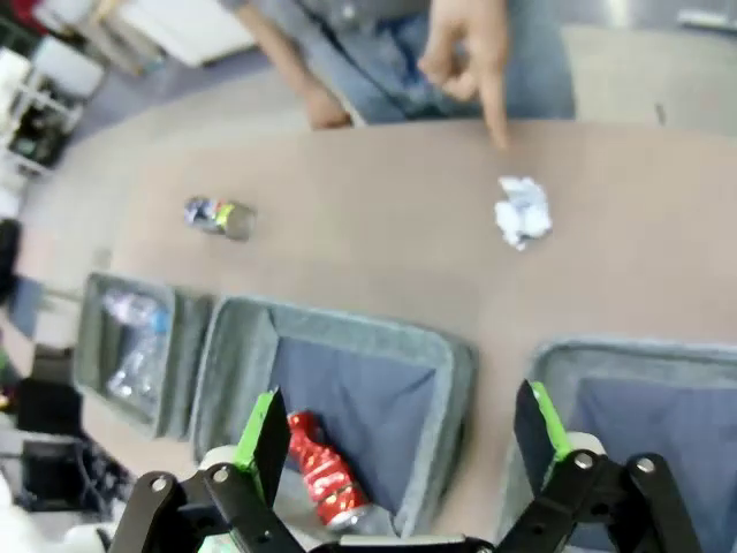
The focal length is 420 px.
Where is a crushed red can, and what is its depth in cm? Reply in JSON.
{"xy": [324, 472], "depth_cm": 38.7}
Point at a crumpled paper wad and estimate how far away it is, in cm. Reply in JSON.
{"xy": [521, 210], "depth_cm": 39.4}
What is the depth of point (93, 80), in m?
3.009
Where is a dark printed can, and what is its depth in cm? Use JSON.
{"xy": [220, 214], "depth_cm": 54.8}
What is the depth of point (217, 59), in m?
2.189
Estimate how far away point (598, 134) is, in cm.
38.6
